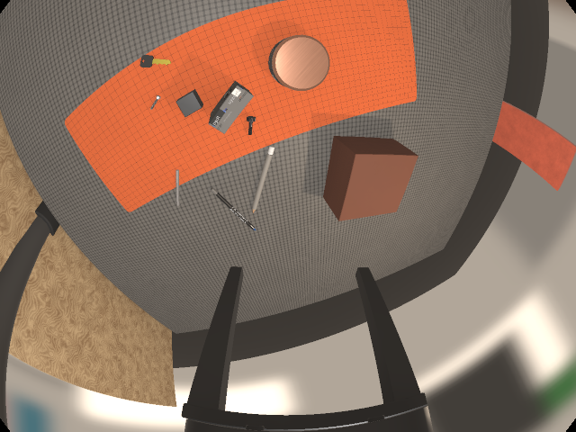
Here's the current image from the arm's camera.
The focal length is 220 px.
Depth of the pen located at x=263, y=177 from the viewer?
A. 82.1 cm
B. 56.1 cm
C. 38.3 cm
C.
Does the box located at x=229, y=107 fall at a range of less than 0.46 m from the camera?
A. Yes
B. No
A.
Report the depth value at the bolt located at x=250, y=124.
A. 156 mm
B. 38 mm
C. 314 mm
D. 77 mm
C.
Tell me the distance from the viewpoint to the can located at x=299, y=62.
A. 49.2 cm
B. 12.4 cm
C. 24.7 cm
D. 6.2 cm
C.
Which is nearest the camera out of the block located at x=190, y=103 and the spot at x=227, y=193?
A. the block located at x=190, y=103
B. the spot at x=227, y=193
A.
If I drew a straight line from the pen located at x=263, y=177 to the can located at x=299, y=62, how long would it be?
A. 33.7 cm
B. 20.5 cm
B.
